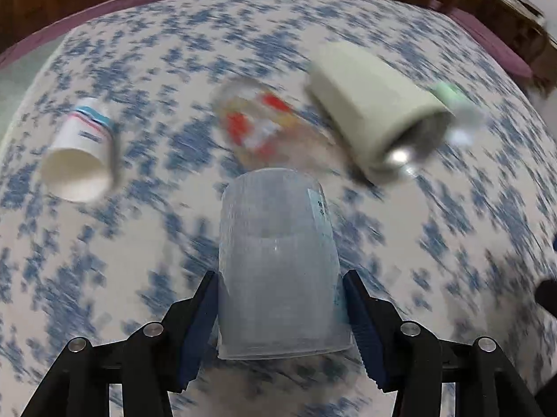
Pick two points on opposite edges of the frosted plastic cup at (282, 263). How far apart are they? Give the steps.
Physical span ≈ 5.1 cm
Edge pixels: (219, 263), (338, 263)
Span in the image = 338 - 219 = 119 px
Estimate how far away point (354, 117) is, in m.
0.20
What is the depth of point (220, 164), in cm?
23.6
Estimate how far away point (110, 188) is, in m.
0.22
